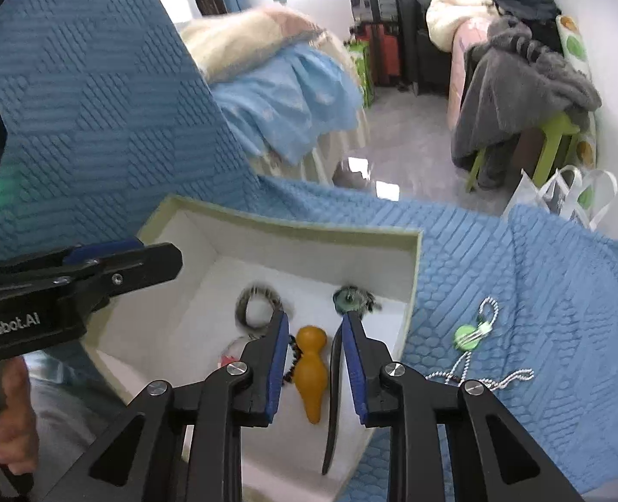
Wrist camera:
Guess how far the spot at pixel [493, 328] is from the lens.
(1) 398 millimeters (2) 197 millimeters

2

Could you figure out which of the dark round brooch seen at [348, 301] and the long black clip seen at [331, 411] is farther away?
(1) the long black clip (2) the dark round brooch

2

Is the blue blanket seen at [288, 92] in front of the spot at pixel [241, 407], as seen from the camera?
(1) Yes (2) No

2

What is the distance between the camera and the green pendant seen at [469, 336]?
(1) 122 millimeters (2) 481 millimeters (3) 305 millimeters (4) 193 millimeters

4

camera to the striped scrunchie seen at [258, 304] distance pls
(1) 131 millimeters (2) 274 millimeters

2

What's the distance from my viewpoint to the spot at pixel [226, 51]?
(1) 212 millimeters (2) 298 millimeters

2

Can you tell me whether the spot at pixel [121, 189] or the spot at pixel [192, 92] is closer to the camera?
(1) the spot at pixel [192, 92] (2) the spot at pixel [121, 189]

2

